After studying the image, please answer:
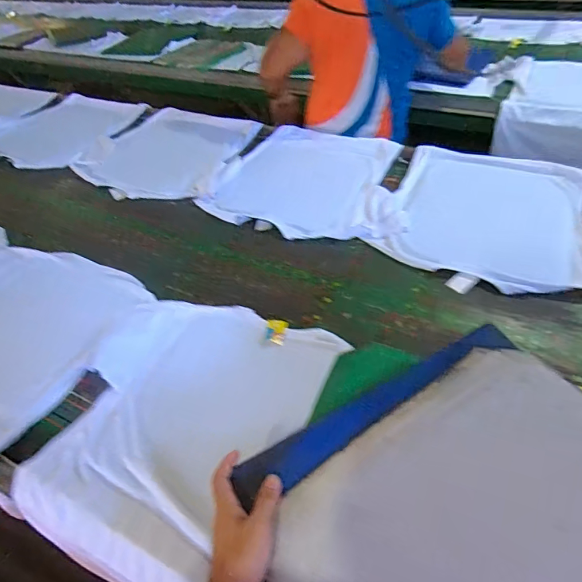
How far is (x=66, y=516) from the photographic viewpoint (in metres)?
0.690

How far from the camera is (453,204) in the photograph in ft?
3.755

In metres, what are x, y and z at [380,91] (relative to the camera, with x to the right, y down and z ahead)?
(0.289, -0.646, 1.421)

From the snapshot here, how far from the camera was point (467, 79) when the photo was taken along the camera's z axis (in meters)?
1.577

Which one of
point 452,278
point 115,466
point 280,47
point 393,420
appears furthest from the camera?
point 280,47

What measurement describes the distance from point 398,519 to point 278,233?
82.0 centimetres

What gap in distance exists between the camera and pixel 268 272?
3.530 ft

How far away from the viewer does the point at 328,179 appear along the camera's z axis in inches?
50.82

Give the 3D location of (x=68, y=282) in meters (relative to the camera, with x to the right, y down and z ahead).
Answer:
(-0.573, -0.021, 1.127)

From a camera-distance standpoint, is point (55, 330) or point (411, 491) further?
point (55, 330)

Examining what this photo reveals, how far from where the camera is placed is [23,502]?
0.700 metres

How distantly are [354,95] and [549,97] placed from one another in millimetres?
686

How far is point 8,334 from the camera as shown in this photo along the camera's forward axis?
1.052 metres

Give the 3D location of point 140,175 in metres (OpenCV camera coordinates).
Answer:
(-0.492, -0.378, 1.427)

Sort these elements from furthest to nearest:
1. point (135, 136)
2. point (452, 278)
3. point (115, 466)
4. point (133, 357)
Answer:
point (135, 136)
point (452, 278)
point (133, 357)
point (115, 466)

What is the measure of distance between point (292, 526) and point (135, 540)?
322mm

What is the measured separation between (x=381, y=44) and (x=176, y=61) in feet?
4.122

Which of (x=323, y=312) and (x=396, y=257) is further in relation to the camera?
(x=396, y=257)

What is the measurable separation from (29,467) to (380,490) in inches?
23.25

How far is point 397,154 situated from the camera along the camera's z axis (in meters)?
1.360

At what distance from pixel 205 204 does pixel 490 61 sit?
1.304m

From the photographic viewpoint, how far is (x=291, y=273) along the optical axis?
106.2 cm
